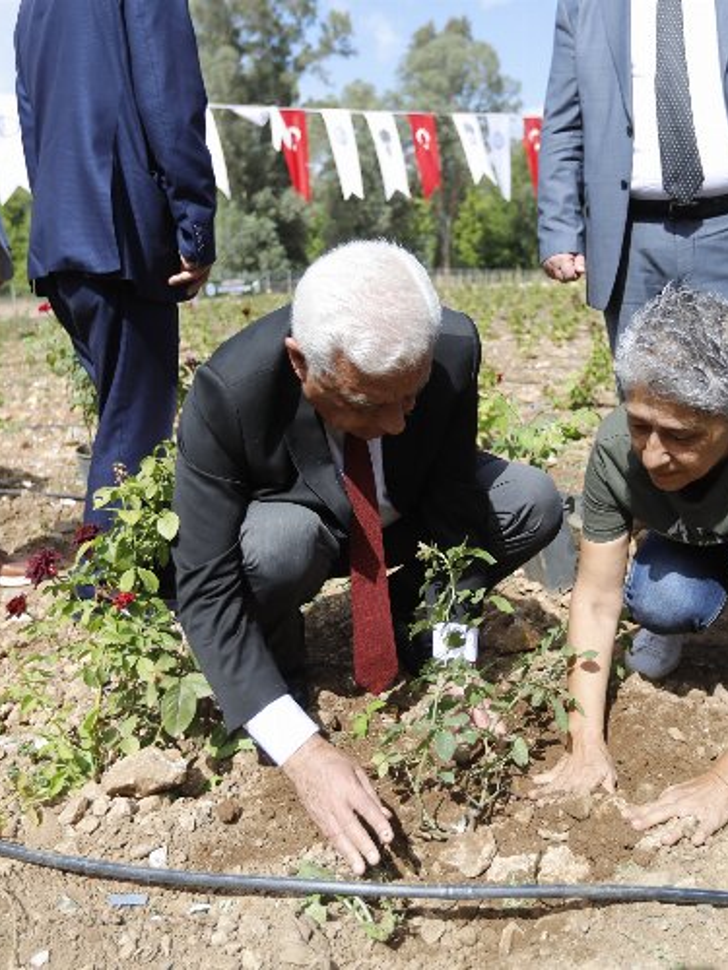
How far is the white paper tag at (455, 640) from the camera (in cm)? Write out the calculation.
Endpoints: (431, 642), (478, 642)
Actual span: about 10.1 cm
Apparent span = 478 - 431 = 47 px
Focal length: about 940 px
Depth = focal length * actual span / apparent span = 940 * 10.1 / 47 = 202.0 cm
